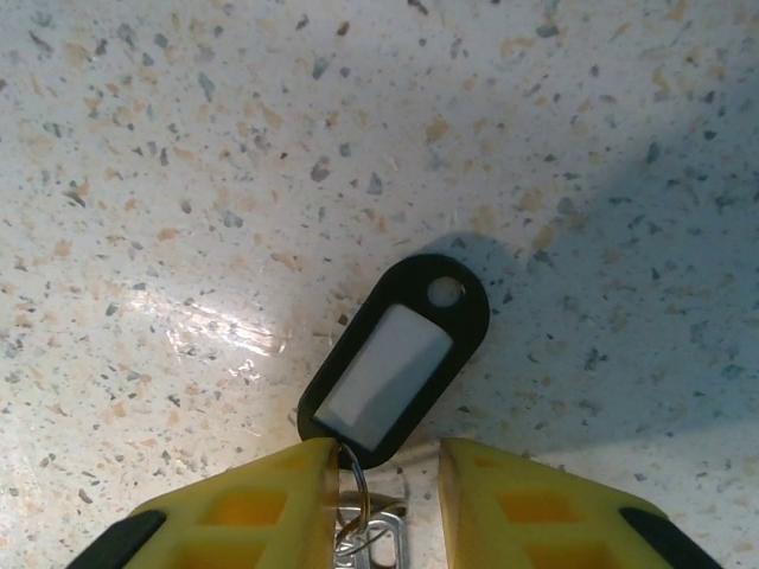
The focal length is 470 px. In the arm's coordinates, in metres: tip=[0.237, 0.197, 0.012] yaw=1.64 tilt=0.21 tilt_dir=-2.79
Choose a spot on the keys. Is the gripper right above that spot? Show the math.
Keys: at (395, 359)
Spot straight below the gripper: (388, 461)
Error right in the image ≈ 0.002 m
Error up in the image ≈ 0.022 m
Image right, in the arm's axes = (cos(yaw), sin(yaw)) = (cos(1.64), sin(1.64)) = (-0.069, 0.998)
Image up, in the arm's axes = (-sin(yaw), cos(yaw)) = (-0.998, -0.069)
Move = error right × image right + error up × image up = 0.002 × (-0.069, 0.998) + 0.022 × (-0.998, -0.069) = (-0.022, 0.000) m
Goal = tip + move = (0.237, 0.197) + (-0.022, 0.000) = (0.215, 0.197) m
Length of the move = √((-0.022)² + 0.000²) = 0.022 m
Lined up (within 0.02 m)? 0.022 ≥ 0.02, so no
